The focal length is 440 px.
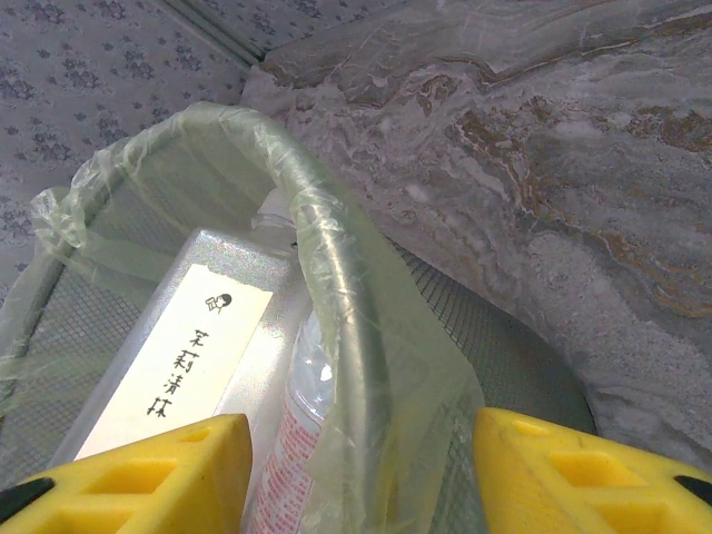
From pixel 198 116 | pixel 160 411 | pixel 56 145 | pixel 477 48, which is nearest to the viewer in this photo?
pixel 160 411

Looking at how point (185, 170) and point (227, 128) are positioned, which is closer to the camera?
point (227, 128)

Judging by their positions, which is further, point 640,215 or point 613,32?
point 613,32

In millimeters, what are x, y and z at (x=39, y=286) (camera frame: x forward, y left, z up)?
(231, 171, -10)

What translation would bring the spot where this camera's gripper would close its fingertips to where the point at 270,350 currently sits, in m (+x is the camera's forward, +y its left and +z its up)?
(0.050, 0.030, 0.008)

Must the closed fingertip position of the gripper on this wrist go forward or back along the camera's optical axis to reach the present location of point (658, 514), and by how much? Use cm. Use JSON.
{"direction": "back", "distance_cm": 3.5}

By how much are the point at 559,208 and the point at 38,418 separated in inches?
14.68

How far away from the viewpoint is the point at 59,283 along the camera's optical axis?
232 mm

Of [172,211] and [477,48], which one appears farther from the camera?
[477,48]

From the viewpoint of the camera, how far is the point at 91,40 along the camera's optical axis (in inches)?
24.87

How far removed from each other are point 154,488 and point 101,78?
74.6cm

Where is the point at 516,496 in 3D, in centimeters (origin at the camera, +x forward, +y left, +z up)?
(7.1, -2.6, -3.8)

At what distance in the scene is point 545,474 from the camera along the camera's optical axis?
0.208 ft

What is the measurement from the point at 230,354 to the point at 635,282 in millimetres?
287

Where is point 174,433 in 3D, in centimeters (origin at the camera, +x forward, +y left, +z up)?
(8.0, 3.4, -3.1)

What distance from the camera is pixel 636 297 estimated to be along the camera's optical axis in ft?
0.982

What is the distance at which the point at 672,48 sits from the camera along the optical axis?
32.9 cm

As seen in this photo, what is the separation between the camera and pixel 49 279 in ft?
0.760

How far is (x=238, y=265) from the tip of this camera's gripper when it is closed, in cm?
8.4

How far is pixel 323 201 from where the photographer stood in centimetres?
10.0

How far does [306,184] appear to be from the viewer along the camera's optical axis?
4.13 inches

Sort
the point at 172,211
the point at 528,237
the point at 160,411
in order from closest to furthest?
1. the point at 160,411
2. the point at 172,211
3. the point at 528,237

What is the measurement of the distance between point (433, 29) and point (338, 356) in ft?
1.715

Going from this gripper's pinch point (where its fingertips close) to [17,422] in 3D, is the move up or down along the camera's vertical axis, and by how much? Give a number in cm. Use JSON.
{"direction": "down", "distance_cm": 4.2}

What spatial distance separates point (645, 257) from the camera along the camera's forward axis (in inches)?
11.90

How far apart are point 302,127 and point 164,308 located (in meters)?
0.519

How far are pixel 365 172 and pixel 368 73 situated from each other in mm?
147
